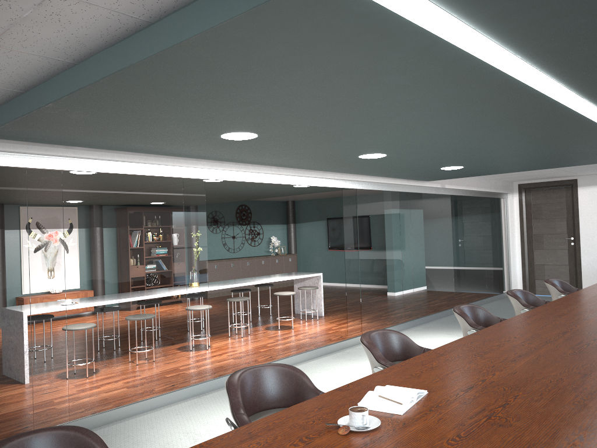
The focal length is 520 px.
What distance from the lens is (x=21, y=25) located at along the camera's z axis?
1.96m

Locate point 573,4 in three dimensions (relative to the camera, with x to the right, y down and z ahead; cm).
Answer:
(84, -67, 158)

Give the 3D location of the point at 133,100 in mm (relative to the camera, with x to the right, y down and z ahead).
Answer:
(-795, -593, 2486)

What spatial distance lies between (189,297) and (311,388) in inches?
93.0

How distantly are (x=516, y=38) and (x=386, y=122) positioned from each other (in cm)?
138

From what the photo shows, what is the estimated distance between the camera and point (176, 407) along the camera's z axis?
4166 millimetres

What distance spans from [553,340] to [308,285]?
5.81 m

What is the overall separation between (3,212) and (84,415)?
1553 mm

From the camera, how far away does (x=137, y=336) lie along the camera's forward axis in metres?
4.07

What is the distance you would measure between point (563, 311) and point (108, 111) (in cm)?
343

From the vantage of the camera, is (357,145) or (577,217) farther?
(577,217)

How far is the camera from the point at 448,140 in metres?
3.96

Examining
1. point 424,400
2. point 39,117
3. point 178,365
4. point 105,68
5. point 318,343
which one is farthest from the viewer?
point 318,343

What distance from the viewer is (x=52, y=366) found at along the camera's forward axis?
358 cm

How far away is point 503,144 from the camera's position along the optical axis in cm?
430

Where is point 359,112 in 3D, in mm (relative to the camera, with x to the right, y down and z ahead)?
(345, -628, 2925)

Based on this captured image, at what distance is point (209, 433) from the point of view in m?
3.60

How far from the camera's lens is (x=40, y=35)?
206cm

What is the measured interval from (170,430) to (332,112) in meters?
2.49

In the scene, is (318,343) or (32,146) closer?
(32,146)

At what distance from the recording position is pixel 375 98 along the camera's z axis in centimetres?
263

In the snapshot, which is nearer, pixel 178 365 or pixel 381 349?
pixel 381 349

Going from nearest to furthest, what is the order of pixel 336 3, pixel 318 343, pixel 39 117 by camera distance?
pixel 336 3 → pixel 39 117 → pixel 318 343
